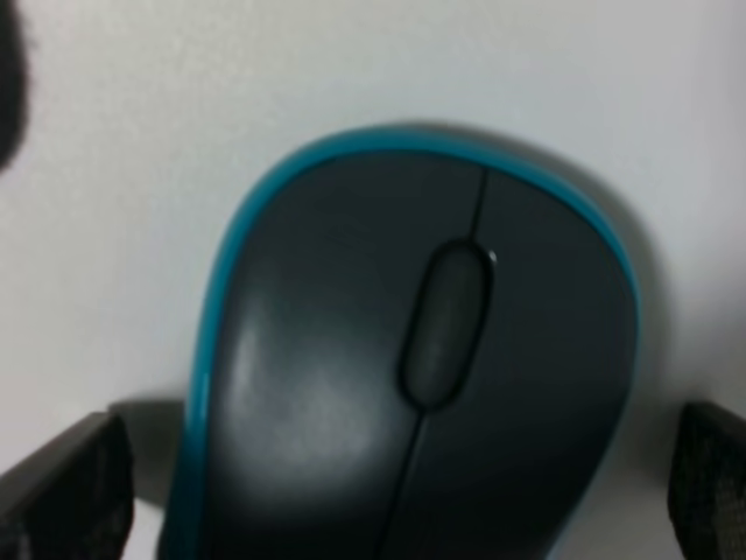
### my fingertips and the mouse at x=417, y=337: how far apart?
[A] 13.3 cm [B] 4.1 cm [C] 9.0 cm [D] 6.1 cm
[B] 4.1 cm

